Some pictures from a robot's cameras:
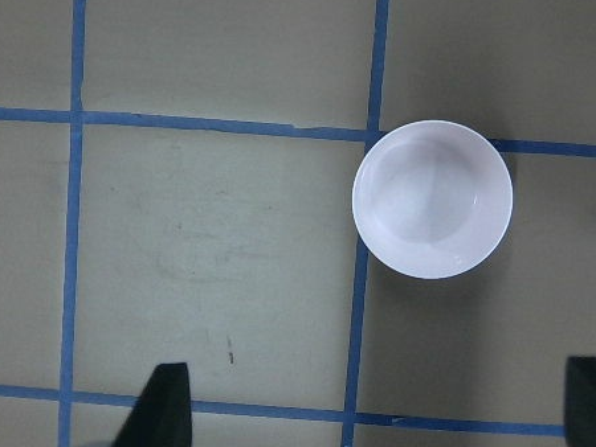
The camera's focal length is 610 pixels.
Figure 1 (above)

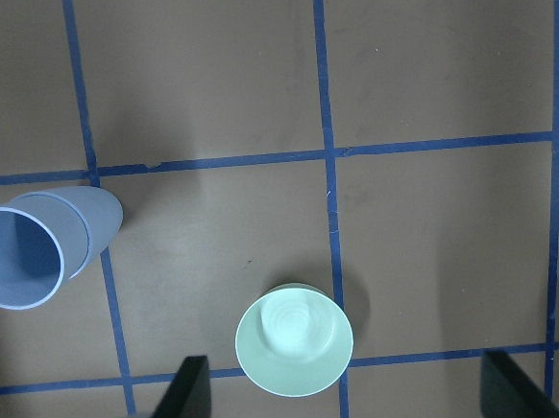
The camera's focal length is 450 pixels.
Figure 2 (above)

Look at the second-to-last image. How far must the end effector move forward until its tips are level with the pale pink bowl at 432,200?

about 33.8 cm

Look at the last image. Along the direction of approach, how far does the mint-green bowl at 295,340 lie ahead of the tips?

about 32.2 cm

